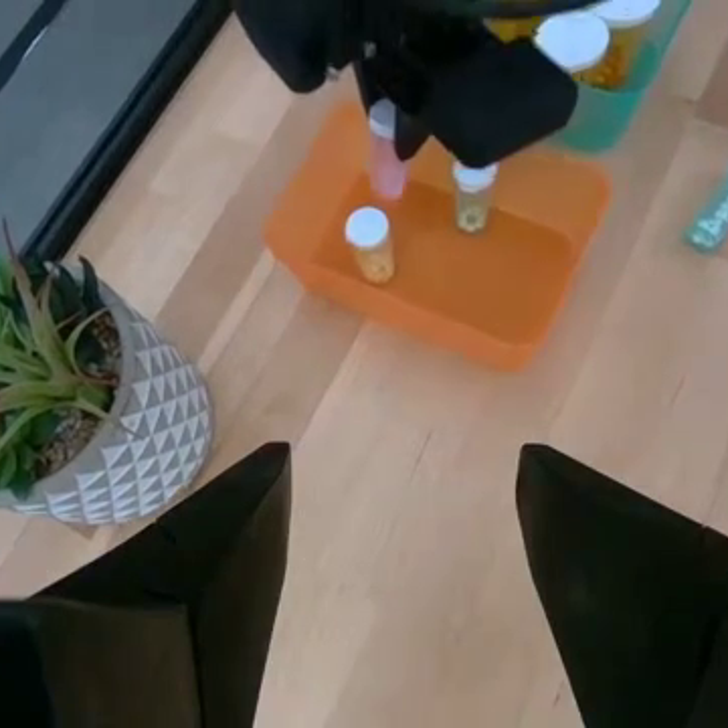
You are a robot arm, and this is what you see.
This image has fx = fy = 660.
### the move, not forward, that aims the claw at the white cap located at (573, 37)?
Right by 0.137 m, up by 0.114 m

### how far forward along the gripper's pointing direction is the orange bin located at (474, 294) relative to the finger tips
0.340 m

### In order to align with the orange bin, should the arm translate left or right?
Right

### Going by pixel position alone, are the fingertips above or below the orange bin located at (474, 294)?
Below

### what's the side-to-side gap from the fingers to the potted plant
Left by 0.148 m

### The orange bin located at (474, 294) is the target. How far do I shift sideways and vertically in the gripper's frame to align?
Right by 0.078 m, down by 0.048 m

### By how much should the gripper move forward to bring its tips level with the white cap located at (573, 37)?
0.373 m

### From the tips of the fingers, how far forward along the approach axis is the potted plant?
0.183 m

